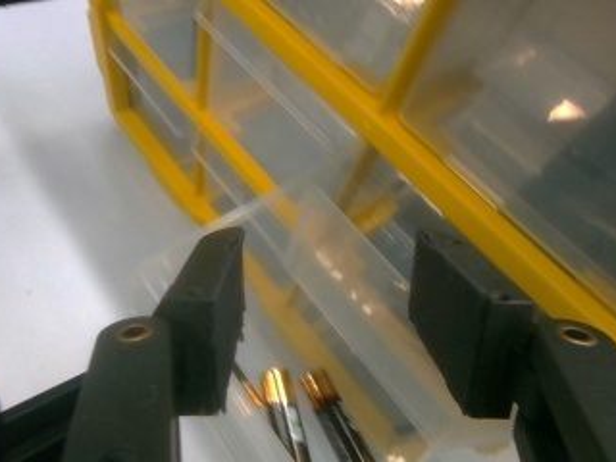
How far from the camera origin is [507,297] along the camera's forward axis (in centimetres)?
7.5

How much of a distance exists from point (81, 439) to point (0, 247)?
0.337m

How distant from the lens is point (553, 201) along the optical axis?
5.43 inches

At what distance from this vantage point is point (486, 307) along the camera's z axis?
0.075 meters

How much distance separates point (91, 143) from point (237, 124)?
208 mm

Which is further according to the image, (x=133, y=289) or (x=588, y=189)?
(x=133, y=289)

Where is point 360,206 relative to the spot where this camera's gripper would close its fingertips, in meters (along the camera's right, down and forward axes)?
(0.021, -0.018, 0.086)

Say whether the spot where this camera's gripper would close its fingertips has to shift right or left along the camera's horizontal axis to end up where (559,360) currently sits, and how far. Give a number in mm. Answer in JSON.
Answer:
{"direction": "right", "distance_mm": 33}

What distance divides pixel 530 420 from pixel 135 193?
35.7cm

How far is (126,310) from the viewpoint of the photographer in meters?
0.309

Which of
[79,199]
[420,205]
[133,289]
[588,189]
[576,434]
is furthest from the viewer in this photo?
[79,199]

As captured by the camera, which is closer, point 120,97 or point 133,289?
point 133,289

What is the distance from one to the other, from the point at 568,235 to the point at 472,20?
75 millimetres

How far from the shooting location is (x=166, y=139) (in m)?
0.357

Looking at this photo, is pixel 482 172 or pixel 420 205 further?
pixel 420 205

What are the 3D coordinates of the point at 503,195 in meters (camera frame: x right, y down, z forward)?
(0.068, -0.012, 0.148)

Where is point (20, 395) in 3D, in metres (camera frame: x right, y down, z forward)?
(-0.187, 0.107, 0.262)

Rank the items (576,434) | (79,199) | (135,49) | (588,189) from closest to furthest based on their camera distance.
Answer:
(576,434) → (588,189) → (135,49) → (79,199)

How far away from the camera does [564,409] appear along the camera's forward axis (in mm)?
58

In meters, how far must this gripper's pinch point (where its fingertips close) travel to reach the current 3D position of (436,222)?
0.079

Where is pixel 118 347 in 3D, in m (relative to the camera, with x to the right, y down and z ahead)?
(-0.029, 0.018, 0.062)

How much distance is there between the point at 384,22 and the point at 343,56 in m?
0.023

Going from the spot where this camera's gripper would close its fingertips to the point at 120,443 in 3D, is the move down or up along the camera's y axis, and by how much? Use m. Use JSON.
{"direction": "down", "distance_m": 0.018}

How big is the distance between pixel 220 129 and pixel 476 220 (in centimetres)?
17.8

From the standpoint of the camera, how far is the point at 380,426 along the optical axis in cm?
28.8

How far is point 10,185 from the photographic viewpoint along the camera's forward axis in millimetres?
340

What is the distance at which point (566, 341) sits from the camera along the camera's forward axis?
67mm
